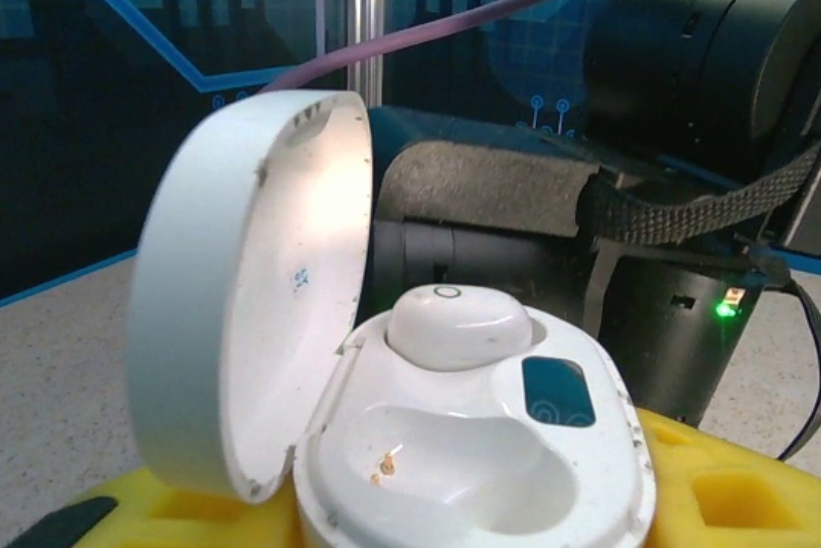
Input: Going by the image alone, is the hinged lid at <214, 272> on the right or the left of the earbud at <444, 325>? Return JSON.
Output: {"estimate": "left"}
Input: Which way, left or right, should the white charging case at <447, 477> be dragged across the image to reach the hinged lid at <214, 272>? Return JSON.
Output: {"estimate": "left"}
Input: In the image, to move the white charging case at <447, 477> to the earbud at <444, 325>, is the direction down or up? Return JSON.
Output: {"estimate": "up"}
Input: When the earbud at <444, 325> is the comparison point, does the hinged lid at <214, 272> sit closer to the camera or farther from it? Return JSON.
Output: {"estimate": "closer"}
